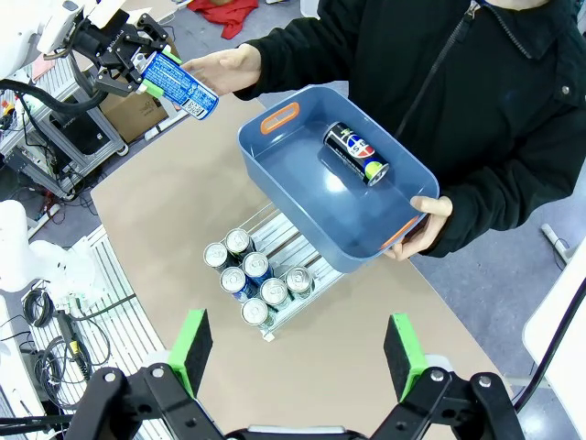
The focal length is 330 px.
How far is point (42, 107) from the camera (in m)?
1.29
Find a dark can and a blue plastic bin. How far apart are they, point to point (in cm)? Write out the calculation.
Dark can: pixel (354, 151), depth ≈ 52.0 cm
Blue plastic bin: pixel (351, 220), depth ≈ 53.0 cm
Difference across the image ≈ 11.2 cm
Depth difference = 53.0 - 52.0 = 1.0 cm
Straight-line distance = sqrt(difference across the image^2 + depth difference^2) = sqrt(11.2^2 + 1.0^2) = 11.2 cm
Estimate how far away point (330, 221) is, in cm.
53.1
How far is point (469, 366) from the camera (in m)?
0.65
